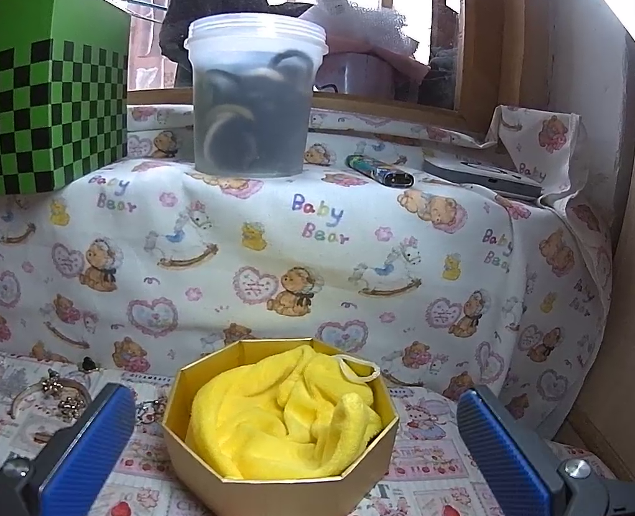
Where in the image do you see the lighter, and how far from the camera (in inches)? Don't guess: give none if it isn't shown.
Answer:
column 379, row 171, 10 in
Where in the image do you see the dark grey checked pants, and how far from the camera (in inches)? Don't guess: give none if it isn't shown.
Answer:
none
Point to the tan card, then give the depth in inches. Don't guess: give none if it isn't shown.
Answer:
none
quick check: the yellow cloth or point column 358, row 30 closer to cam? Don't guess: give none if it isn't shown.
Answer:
the yellow cloth
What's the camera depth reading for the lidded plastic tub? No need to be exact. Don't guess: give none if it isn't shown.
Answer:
8 in
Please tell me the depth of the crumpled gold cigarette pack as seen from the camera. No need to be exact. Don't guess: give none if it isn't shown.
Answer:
none
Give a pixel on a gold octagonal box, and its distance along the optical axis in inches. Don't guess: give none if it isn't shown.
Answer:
column 282, row 506, 5 in
